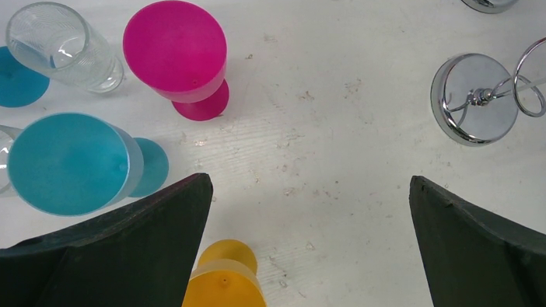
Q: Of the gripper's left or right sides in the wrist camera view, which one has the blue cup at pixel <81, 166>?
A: left
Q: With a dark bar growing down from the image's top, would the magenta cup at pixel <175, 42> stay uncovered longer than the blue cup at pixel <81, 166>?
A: no
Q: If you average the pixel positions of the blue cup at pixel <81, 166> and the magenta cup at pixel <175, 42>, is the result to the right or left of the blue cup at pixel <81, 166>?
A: right
